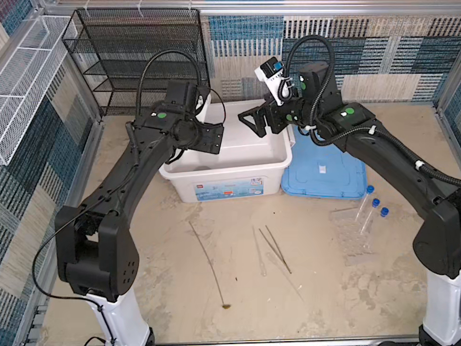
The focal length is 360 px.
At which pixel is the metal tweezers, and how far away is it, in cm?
(280, 256), 90.1 cm
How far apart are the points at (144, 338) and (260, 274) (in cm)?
31.2
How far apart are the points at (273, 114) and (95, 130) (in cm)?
76.5
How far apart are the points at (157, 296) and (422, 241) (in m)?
0.60
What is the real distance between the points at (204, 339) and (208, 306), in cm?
6.7
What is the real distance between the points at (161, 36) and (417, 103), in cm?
89.5
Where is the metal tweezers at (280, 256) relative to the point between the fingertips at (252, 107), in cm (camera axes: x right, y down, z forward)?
7.0, 36.6, 6.8
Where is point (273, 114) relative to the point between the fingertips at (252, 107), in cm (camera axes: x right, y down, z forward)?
4.5, 2.5, -9.7
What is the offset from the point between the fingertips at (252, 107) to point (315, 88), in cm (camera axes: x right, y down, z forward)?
11.9, -1.7, -16.8
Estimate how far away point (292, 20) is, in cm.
103.8
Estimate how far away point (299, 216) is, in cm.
97.2
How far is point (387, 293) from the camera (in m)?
0.85
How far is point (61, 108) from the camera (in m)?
1.05
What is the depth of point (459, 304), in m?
0.59
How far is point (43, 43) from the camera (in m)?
0.92
